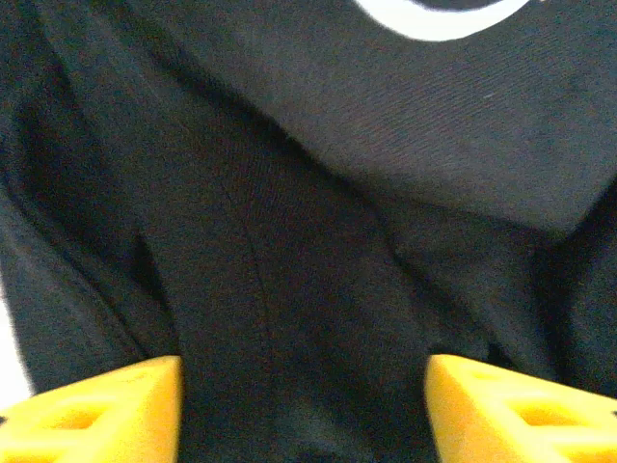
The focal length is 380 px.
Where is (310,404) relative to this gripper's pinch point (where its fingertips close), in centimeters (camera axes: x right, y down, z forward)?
(0.1, 1.2, 1.0)

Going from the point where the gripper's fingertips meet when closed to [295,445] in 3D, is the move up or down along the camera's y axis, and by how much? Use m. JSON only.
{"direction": "down", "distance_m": 0.022}

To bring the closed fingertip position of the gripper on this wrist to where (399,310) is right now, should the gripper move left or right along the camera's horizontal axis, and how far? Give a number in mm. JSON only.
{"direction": "right", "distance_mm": 25}

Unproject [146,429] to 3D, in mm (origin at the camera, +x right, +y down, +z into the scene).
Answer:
(-30, 37, 71)

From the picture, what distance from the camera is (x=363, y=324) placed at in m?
0.10

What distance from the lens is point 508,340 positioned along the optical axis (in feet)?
0.34

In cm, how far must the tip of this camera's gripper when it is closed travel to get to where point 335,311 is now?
1.9

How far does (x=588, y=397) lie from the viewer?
0.07 metres

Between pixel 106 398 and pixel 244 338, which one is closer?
pixel 106 398

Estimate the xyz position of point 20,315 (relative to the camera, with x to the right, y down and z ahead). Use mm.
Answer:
(-65, 19, 86)

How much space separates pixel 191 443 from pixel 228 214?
0.06 m

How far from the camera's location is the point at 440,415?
0.09 meters

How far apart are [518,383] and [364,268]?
1.70 inches

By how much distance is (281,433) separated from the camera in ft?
0.33

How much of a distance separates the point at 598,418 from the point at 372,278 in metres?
0.05

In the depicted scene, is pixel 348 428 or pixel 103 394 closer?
pixel 103 394

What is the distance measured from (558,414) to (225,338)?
0.07 meters

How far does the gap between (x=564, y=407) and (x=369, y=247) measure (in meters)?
0.05

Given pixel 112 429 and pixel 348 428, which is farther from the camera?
pixel 348 428

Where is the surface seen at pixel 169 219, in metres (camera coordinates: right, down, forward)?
(-0.032, -0.003, 0.090)

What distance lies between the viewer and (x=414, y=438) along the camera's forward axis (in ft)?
0.33

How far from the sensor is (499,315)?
104mm

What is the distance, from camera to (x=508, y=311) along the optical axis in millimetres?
105

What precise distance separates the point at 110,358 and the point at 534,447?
88 millimetres

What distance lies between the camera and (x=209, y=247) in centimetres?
9.2
